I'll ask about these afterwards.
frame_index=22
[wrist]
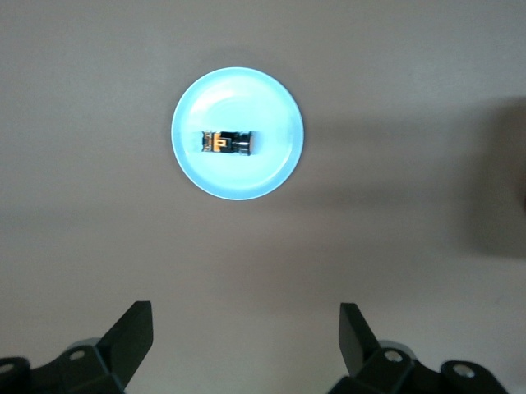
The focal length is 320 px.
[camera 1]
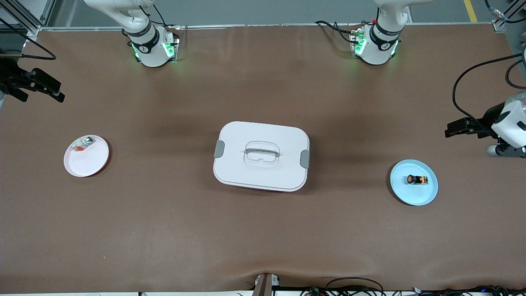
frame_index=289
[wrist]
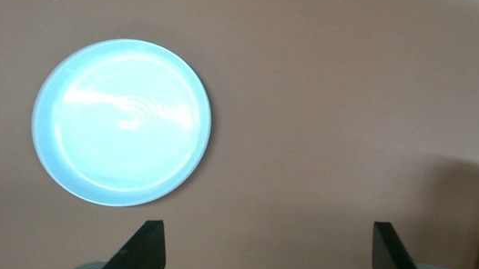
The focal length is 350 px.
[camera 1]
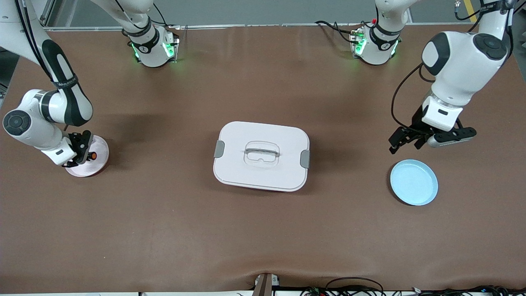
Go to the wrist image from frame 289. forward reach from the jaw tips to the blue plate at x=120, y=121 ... 9.4 in
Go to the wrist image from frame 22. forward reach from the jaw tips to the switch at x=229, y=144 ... 11.0 in
